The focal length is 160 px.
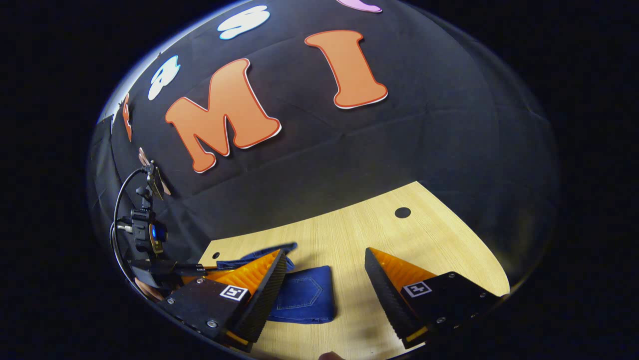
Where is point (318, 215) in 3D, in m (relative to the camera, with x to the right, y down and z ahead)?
(-0.009, 0.135, 0.593)

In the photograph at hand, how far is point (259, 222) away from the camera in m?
0.598

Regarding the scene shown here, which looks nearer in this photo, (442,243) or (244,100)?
(442,243)

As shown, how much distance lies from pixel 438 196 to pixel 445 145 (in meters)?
0.242

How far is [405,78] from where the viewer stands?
305 millimetres

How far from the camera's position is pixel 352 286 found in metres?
0.283

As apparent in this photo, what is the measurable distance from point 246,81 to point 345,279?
59.9 centimetres

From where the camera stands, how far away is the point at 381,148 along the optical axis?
1.439 feet

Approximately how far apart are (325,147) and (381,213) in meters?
0.289

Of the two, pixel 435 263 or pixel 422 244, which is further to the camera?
pixel 422 244

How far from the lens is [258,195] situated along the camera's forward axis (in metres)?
0.514

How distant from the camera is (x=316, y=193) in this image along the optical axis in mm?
526

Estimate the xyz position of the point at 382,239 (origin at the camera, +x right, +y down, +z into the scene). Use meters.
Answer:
(0.167, 0.169, 0.383)

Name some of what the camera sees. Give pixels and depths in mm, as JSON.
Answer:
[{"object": "folded jeans", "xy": [304, 295], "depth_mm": 286}]

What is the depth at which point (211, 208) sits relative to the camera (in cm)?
54.3

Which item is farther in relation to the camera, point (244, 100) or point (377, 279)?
point (244, 100)

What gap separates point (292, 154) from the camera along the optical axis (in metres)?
0.433

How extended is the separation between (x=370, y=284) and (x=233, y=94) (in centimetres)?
60.9
